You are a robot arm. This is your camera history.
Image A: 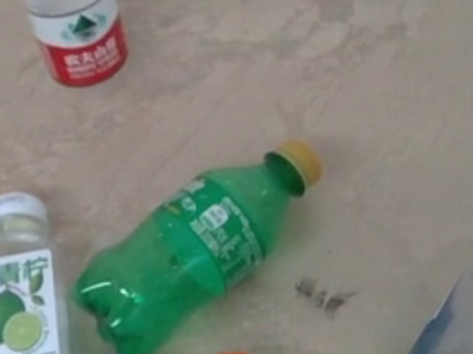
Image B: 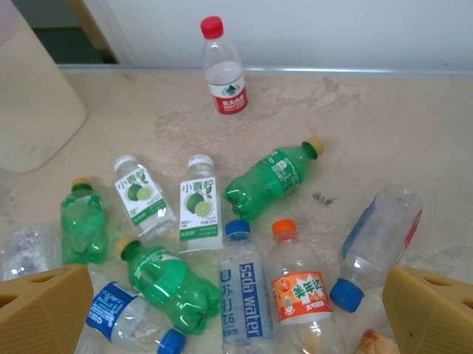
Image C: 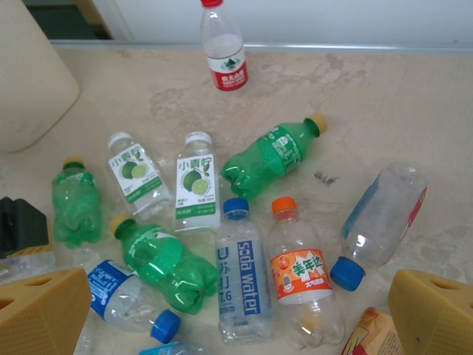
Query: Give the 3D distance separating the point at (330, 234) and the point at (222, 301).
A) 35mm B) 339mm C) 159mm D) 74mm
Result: C) 159mm
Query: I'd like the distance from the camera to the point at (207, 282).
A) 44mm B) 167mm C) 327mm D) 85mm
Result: C) 327mm
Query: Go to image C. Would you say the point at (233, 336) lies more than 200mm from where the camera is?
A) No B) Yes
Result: B) Yes
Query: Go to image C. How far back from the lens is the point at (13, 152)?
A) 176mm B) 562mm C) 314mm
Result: B) 562mm
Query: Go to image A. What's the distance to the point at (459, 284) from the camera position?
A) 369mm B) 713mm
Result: A) 369mm
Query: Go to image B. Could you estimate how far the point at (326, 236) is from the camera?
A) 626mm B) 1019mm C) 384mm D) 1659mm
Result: C) 384mm
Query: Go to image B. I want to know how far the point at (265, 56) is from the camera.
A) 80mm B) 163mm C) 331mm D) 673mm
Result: D) 673mm
